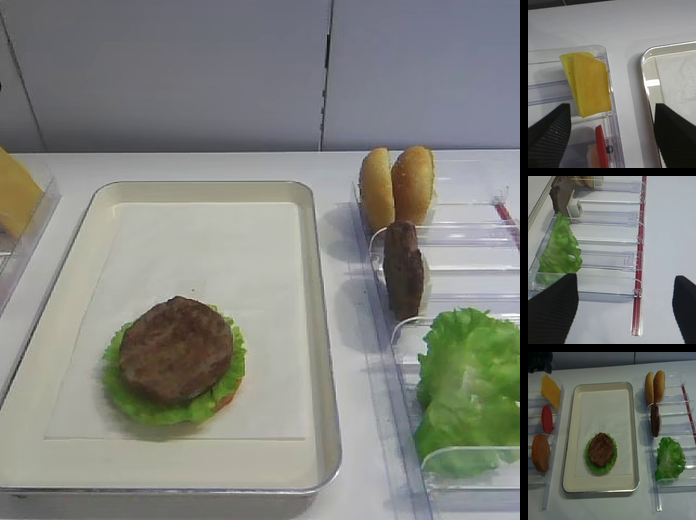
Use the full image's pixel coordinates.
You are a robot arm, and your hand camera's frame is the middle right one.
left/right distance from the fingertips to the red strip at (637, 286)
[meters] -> 0.016 to the right
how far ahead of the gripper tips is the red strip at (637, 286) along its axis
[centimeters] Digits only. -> 14.8
